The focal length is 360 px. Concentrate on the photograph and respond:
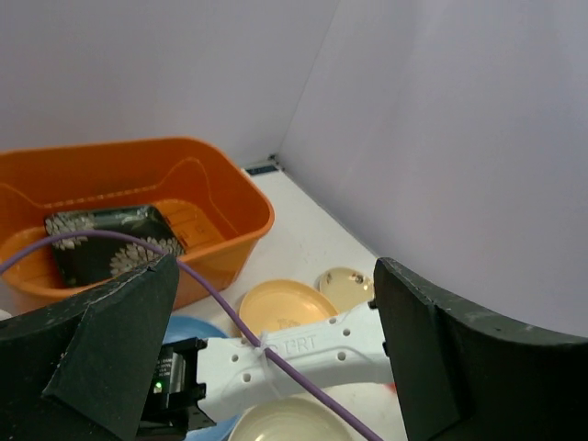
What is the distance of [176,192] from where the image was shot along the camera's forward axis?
2.442 feet

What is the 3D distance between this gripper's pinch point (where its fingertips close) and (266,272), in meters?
0.587

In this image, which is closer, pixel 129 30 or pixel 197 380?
pixel 197 380

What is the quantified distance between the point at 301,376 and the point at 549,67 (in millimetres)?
675

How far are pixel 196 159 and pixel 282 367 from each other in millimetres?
501

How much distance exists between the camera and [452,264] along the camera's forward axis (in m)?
0.823

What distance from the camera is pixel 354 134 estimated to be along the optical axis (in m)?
0.918

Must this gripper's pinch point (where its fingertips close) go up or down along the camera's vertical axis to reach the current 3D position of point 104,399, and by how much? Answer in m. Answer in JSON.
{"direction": "down", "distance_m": 0.029}

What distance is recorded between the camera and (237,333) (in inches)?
23.78

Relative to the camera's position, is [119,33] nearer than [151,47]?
Yes

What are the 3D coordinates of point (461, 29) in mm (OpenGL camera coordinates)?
(342, 381, -699)

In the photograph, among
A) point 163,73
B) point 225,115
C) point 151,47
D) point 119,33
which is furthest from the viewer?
point 225,115

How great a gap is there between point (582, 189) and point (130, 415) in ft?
2.563

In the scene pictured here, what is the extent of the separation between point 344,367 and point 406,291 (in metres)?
0.232

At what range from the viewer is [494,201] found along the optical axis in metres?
0.733

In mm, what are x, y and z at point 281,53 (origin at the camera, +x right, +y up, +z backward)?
(-13, 404, -852)

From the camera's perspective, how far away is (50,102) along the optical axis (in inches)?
23.28

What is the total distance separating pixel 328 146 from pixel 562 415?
96.1 cm

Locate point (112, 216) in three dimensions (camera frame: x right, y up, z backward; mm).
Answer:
(-307, 13, -631)

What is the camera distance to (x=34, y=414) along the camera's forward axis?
7.0 centimetres

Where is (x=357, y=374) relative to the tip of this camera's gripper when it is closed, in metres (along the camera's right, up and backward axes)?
(0.068, -0.116, -0.169)

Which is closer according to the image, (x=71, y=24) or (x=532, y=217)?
(x=71, y=24)

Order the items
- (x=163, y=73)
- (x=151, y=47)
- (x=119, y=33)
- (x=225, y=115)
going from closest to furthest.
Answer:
(x=119, y=33) → (x=151, y=47) → (x=163, y=73) → (x=225, y=115)

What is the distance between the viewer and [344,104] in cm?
91.7

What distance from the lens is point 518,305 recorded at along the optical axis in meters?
0.750

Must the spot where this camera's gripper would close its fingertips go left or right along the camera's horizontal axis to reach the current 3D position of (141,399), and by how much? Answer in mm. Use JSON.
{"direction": "left", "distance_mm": 42}

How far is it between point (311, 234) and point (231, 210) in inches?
9.84
